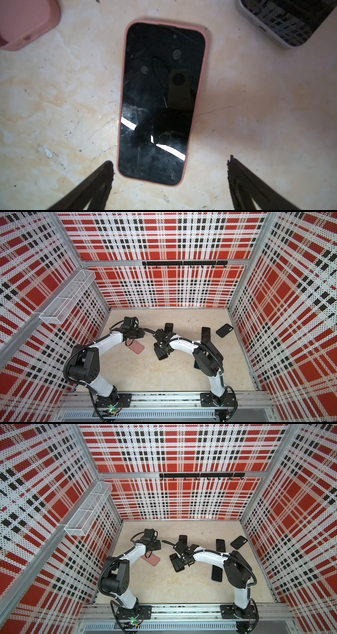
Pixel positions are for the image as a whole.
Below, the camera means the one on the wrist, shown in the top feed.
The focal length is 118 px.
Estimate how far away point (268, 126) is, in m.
0.121
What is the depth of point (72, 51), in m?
0.119
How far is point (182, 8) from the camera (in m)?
0.108
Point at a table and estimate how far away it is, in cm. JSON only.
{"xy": [54, 109], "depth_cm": 13.1}
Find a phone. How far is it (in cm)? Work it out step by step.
Position in the image: (160, 101)
Edge pixels: (146, 181), (170, 20)
Apparent span = √((170 − 146)² + (181 − 20)²) = 163 px
Real span ≈ 16.0 cm
Depth = focal length × real span / apparent span = 118 × 16.0 / 163 = 11.6 cm
